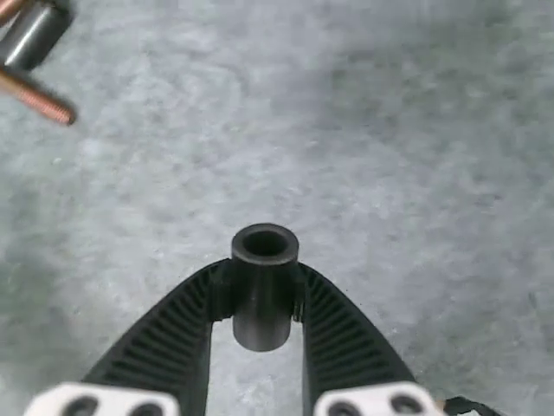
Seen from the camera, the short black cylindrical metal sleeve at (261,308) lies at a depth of 114 mm.
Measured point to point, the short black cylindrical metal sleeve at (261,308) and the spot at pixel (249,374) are 129 mm apart.
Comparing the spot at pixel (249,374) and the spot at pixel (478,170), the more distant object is the spot at pixel (249,374).
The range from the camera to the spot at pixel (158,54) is 197 mm.
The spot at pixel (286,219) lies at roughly 203 mm from the camera.
